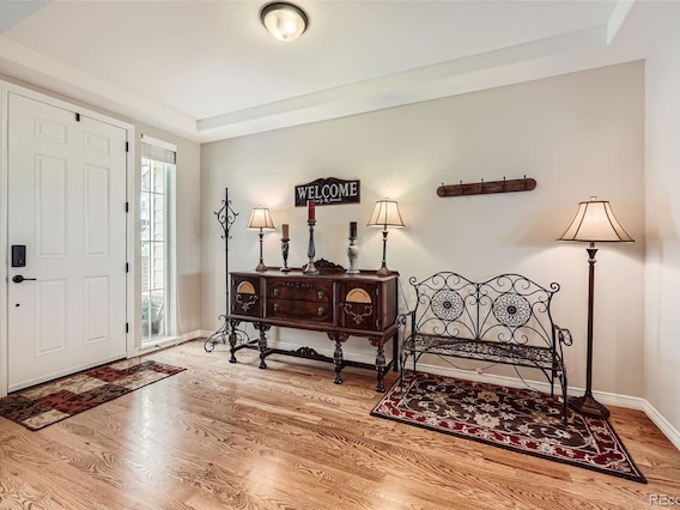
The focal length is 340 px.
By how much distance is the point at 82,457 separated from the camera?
191 cm

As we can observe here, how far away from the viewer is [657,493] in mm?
1597

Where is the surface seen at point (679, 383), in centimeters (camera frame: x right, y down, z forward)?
(201, 76, 198)

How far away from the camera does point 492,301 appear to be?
285cm

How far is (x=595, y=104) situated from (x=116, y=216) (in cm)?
435

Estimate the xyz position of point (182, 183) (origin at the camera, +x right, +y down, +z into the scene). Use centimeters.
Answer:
(-193, -87, 417)

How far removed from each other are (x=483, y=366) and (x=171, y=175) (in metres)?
3.98

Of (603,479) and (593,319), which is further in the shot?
(593,319)

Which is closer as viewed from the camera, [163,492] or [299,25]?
[163,492]

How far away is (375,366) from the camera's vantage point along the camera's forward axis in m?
2.91

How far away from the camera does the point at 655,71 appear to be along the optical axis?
2250 millimetres

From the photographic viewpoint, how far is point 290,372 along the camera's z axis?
3.20 meters

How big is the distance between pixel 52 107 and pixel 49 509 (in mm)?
3041

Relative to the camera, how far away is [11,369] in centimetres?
271

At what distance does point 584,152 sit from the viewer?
2564 millimetres

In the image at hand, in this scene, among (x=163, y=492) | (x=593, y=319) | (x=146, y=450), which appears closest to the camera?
(x=163, y=492)

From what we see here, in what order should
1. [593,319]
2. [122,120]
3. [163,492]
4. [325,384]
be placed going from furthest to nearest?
[122,120] → [325,384] → [593,319] → [163,492]

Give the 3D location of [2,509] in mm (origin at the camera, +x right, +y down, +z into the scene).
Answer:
(-1512, 1142, 1531)

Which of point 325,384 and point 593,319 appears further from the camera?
point 325,384

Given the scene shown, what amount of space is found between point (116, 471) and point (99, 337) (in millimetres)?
1954

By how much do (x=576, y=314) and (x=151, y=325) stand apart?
4.26 m

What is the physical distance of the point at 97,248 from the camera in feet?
10.8

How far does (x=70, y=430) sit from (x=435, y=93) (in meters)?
3.69
